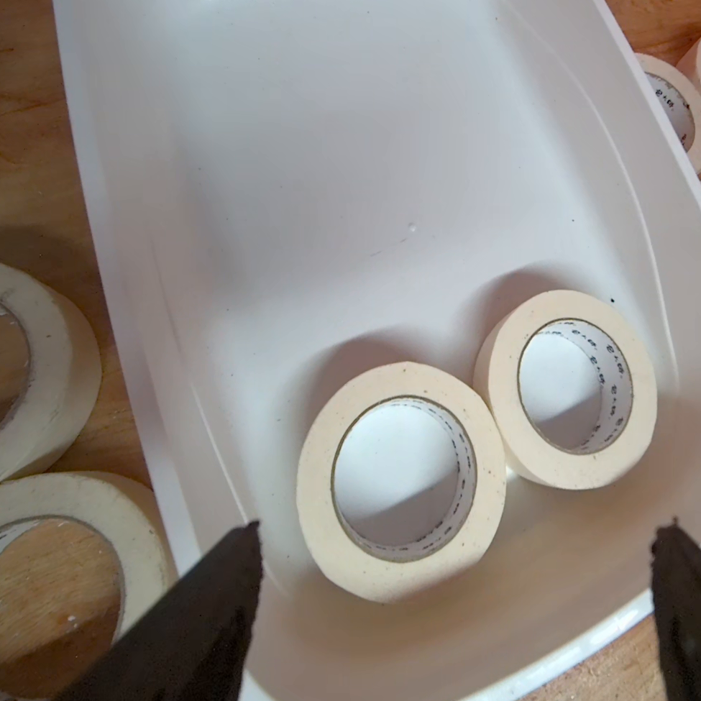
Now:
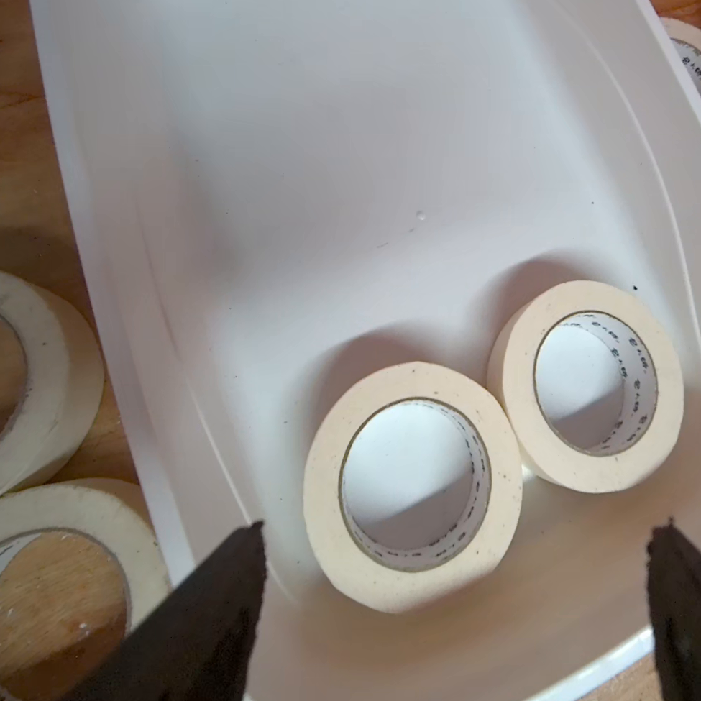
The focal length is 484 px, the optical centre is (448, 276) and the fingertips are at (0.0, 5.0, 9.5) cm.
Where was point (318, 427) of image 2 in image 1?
[311, 423]
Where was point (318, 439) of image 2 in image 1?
[312, 434]
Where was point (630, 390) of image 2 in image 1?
[608, 395]
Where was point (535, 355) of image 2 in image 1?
[519, 359]
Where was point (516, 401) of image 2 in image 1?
[501, 401]
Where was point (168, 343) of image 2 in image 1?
[171, 338]
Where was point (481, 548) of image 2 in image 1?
[466, 540]
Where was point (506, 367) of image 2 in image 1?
[491, 369]
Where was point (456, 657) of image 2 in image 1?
[442, 642]
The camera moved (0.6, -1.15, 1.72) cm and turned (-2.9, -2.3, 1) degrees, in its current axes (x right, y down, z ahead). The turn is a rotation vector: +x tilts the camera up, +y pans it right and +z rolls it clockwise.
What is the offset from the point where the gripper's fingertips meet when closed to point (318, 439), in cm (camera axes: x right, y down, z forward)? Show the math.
Match in image 1: (312, 434)
Lens distortion: small
Without the rotation = (312, 434) rotated by (2.9, 2.3, -1) degrees = (337, 408)
Shift in y = 408 - 439 = -31 px
Pixels from centre = 408 - 276 = 132 px
Depth = (focal length * move down - pixels from centre * move ahead) / shift = (484 * (-1.15) - 132 * 1.72) / (-31) = (-556.6 - 227.04) / (-31) = -783.64 / (-31) = 25.3 cm
Right of the camera ~ -6.8 cm
Down from the camera ~ 8.0 cm
From the fingertips = (right, down, depth) - fingertips = (-6.8, 8.0, 25.3) - (0.0, 5.0, 9.5) = (-6.8, 3.0, 15.8) cm
Would the fingertips close on that exact spot? no
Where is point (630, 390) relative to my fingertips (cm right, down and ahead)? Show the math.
Match in image 1: (608, 395)
Lens distortion: small
Without the rotation = (608, 395) rotated by (2.9, 2.3, -1) degrees = (630, 368)
Shift in y = 368 - 390 = -22 px
Pixels from centre = 368 - 276 = 92 px
Depth = (focal length * move down - pixels from centre * move ahead) / shift = (484 * (-1.15) - 92 * 1.72) / (-22) = (-556.6 - 158.24) / (-22) = -714.84 / (-22) = 32.5 cm
Right of the camera ~ 12.3 cm
Down from the camera ~ 7.2 cm
From the fingertips = (right, down, depth) - fingertips = (12.3, 7.2, 32.5) - (0.0, 5.0, 9.5) = (12.3, 2.2, 23.0) cm
Would the fingertips close on that exact spot? no
